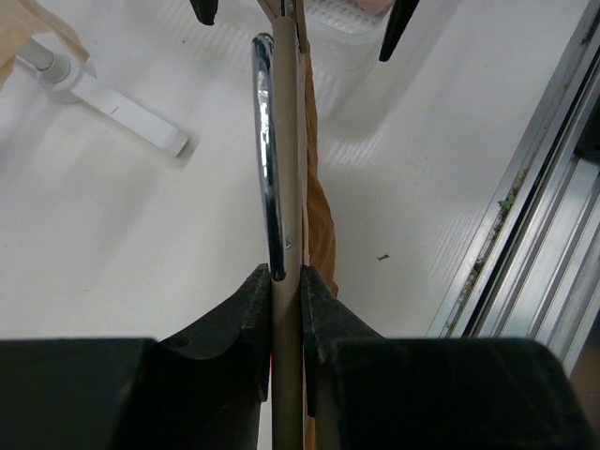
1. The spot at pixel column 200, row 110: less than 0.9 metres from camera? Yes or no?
Yes
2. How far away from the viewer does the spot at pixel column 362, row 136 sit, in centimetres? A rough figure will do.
40 centimetres or so.
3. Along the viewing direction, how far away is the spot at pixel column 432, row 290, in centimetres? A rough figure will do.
Its depth is about 36 centimetres.
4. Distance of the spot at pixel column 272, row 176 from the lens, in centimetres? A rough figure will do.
Estimated at 12 centimetres.
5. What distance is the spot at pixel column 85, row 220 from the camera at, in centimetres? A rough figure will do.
41 centimetres or so.
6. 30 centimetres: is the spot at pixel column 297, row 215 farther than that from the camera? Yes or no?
No
